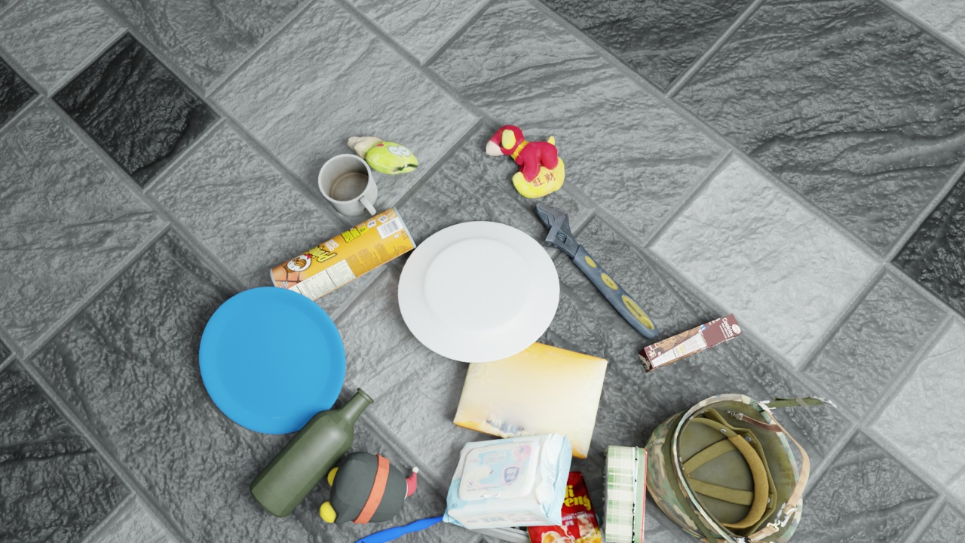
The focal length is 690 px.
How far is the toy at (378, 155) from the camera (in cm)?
112.3
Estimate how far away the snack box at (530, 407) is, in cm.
100.4
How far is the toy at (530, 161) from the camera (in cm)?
111.7
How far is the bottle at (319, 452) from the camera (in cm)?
100.6
